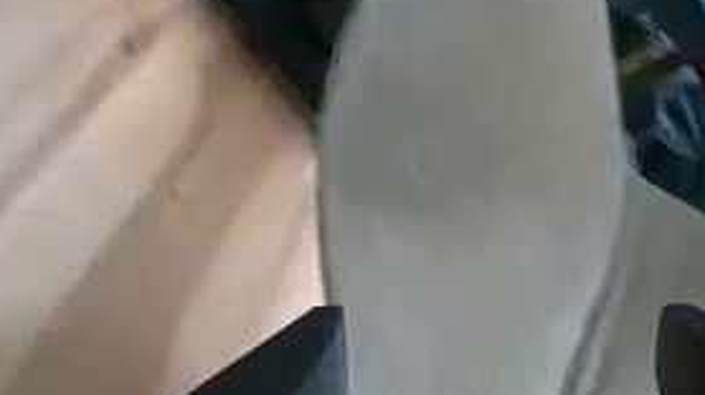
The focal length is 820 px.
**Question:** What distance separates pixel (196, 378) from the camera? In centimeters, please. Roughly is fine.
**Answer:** The depth is 30 centimeters.

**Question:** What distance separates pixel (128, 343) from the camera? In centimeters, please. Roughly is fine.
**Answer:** The depth is 28 centimeters.

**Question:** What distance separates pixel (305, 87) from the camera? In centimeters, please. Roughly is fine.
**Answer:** The depth is 40 centimeters.

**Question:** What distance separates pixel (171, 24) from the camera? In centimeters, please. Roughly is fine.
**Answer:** The depth is 36 centimeters.

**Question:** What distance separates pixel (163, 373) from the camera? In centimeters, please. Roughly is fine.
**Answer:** The depth is 29 centimeters.

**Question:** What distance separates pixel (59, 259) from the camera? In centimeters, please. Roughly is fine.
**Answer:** The depth is 27 centimeters.

